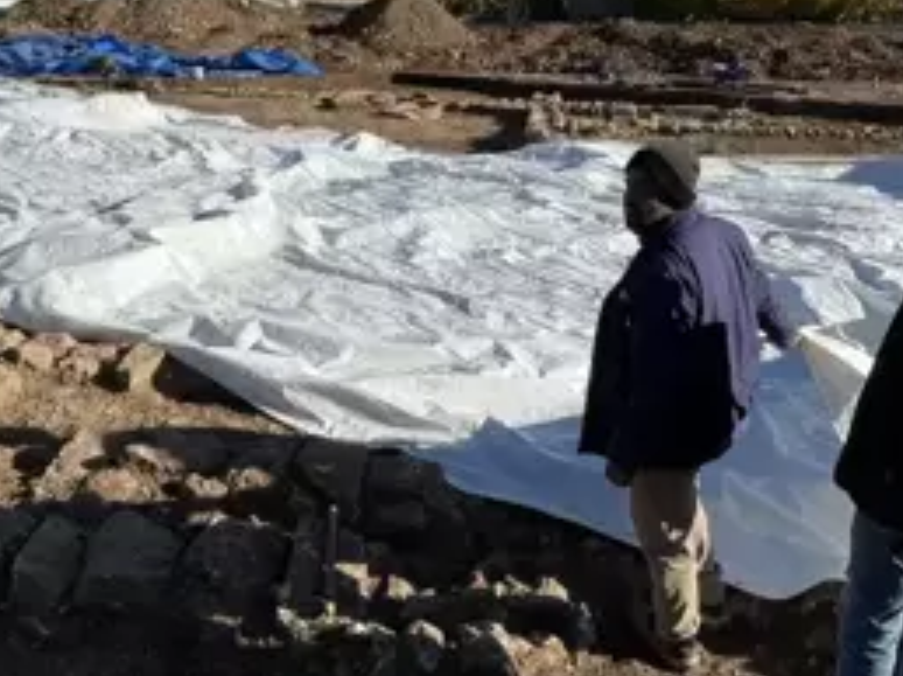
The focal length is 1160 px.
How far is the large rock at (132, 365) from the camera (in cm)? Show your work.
Edges: (105, 367), (163, 367)
True span ≈ 28.7 cm
Span in pixels = 163 - 105 = 58 px
Depth = focal length × true span / span in pixels = 1160 × 28.7 / 58 = 574.0 cm
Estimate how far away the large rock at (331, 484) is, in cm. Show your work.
Edges: (346, 442), (346, 519)
True span ≈ 29.9 cm
Span in pixels = 519 - 442 = 77 px
Depth = focal length × true span / span in pixels = 1160 × 29.9 / 77 = 450.4 cm
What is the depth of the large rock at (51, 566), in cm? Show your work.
Edges: (64, 515), (25, 616)
True span ≈ 37.2 cm
Span in pixels = √((64 - 25)² + (616 - 515)²) = 108 px
Depth = focal length × true span / span in pixels = 1160 × 37.2 / 108 = 399.6 cm
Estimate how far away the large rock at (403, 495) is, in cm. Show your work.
Edges: (393, 451), (394, 540)
True span ≈ 34.3 cm
Span in pixels = √((394 - 393)² + (540 - 451)²) = 89 px
Depth = focal length × true span / span in pixels = 1160 × 34.3 / 89 = 447.1 cm
